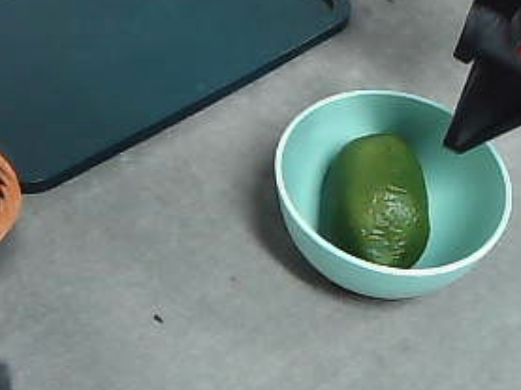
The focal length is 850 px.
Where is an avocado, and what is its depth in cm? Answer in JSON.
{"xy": [373, 198], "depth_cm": 43.3}
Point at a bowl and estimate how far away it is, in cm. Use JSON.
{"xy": [469, 183], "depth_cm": 46.3}
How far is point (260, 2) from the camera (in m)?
0.59
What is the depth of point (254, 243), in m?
0.46
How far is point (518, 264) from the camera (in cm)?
47.7
